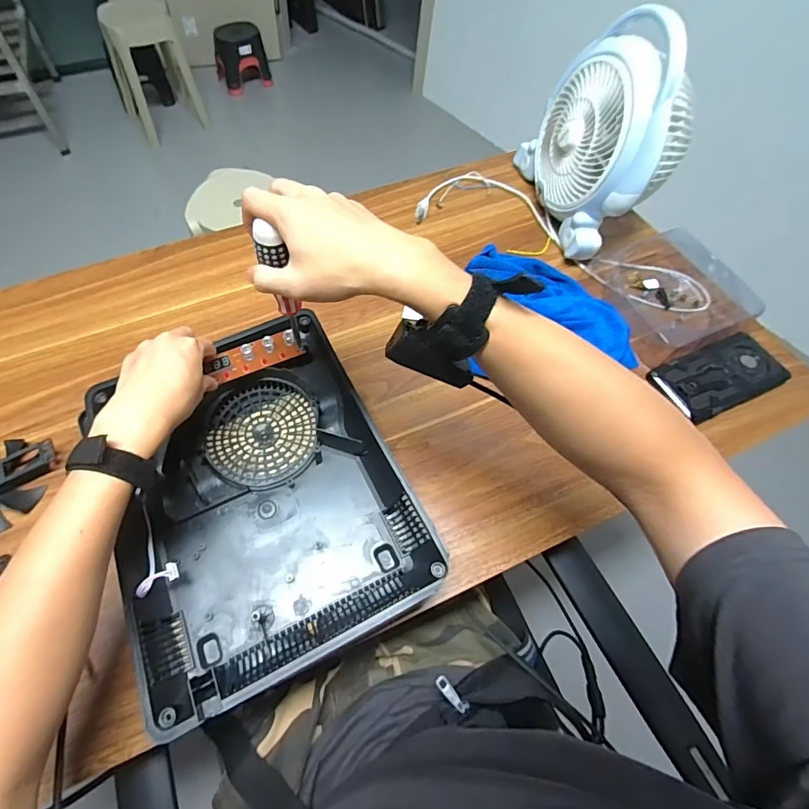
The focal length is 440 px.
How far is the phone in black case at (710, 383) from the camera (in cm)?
56.0
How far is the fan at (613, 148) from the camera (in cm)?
62.2
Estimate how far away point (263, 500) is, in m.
0.42
